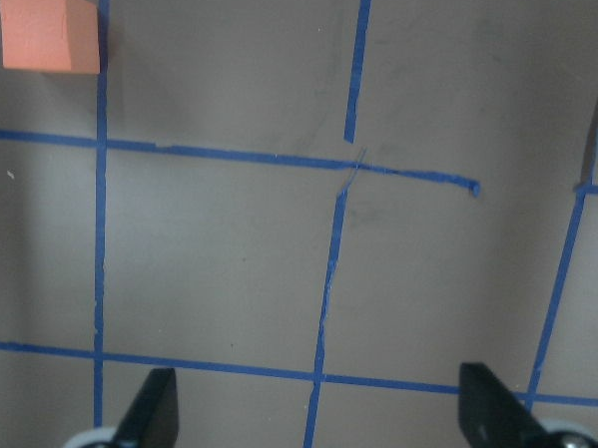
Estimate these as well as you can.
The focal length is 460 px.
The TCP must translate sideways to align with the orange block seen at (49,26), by 21 centimetres left.
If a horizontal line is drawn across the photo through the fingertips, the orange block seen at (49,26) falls above it.
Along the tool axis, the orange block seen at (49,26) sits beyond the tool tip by 24 centimetres.
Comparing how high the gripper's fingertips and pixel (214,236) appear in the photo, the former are lower.
